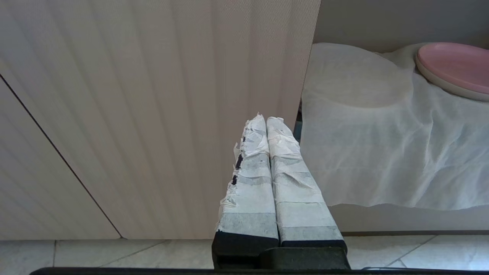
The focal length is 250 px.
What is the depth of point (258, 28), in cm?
28.9
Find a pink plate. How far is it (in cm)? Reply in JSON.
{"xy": [455, 61], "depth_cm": 54.5}
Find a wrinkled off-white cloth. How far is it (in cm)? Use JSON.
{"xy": [394, 138], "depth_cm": 44.7}
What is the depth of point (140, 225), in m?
0.627
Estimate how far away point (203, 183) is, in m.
0.498
